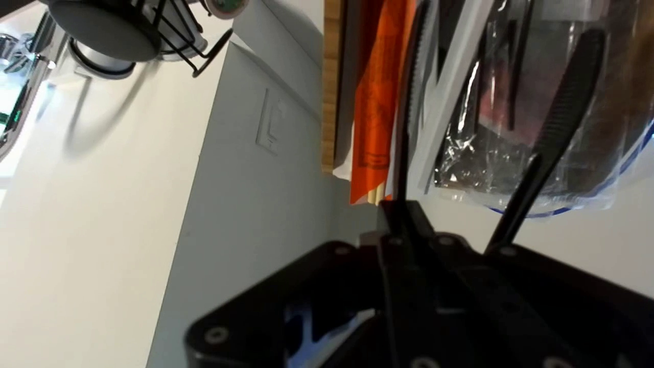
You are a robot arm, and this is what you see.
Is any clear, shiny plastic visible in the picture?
Yes, there is clear, shiny plastic near the upper right.
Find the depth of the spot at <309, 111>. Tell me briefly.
Estimated at 0.854 m.
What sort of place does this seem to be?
It looks like an indoor space with pale walls and a white surface, seen at a steep tilt.
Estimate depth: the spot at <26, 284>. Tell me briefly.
The camera is 0.720 m from the spot at <26, 284>.
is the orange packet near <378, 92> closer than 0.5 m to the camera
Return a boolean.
True
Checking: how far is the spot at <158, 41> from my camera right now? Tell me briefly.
It's 0.263 m away.
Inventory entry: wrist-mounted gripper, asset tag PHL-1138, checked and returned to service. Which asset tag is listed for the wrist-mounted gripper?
The listed asset tag is PHL-1138.
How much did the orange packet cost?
Can't tell from the photo.
